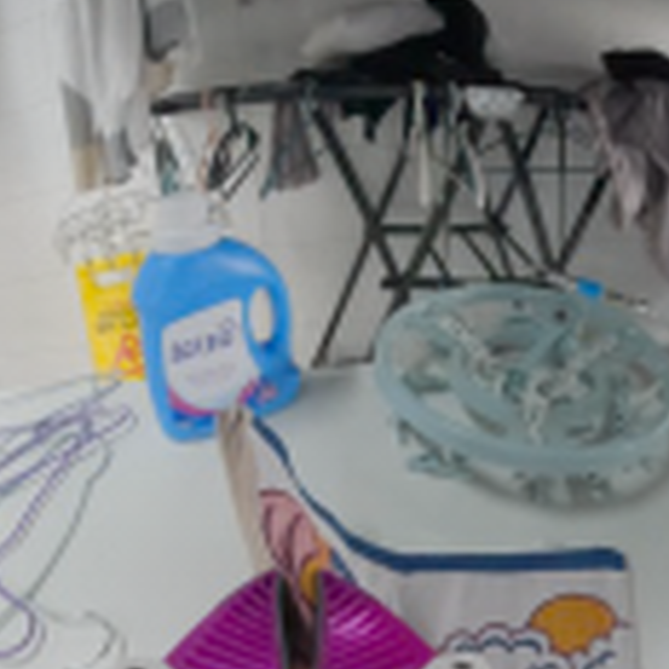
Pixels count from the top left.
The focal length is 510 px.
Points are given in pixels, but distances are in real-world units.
direct distance the spot at [60, 470]–the spot at [556, 158]:
165 centimetres
range the spot at [648, 233] to the spot at [135, 54]:
114 centimetres
the spot at [591, 100] vs the spot at [262, 152] farther:
the spot at [262, 152]
the spot at [648, 233] z-depth:
101 centimetres
spatial distance the spot at [118, 452] to the spot at [591, 100]:
110 centimetres
the spot at [135, 54] depth:
73 centimetres
distance camera to the spot at [118, 452]:
47 centimetres
nearest pick (the spot at [556, 158], the spot at [60, 470]):
the spot at [60, 470]
